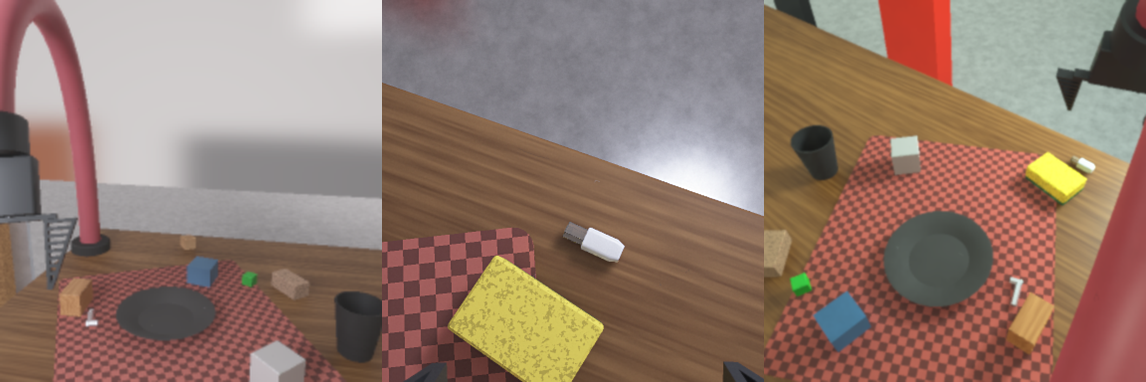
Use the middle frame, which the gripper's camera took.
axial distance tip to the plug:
17.0 centimetres.
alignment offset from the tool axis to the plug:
0.6 centimetres to the right / 0.8 centimetres up.
